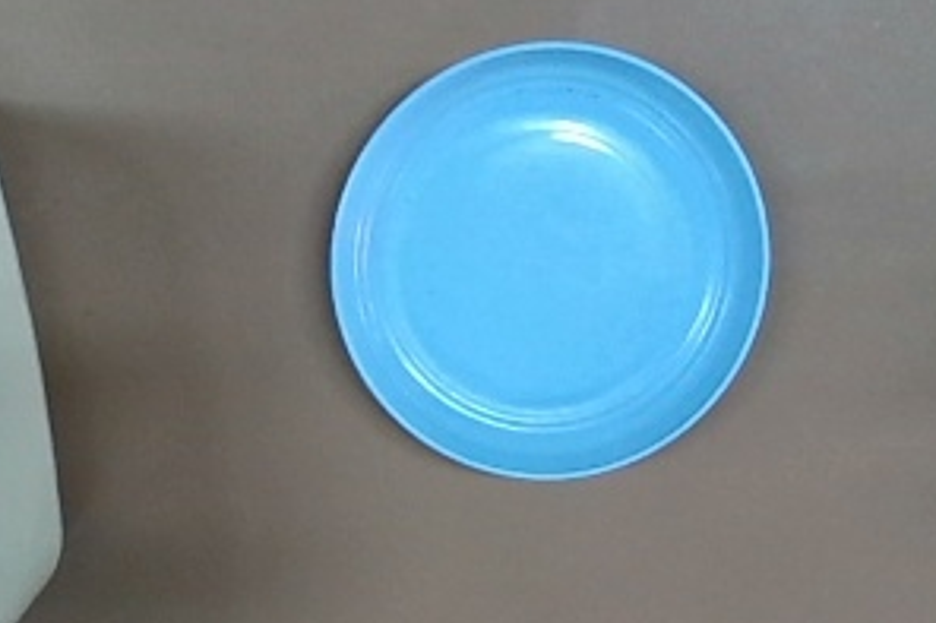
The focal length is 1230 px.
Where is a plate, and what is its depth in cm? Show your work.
Position in the image: (554, 219)
Opposite edges: (394, 416), (705, 105)
Apparent size = √((705 − 394)² + (416 − 105)²) = 440 px
Real size ≈ 19.8 cm
Distance = focal length × real size ÷ apparent size = 1230 × 19.8 ÷ 440 = 55.4 cm
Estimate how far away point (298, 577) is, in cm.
61.2
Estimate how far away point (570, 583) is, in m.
0.616
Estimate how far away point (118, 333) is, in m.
0.580
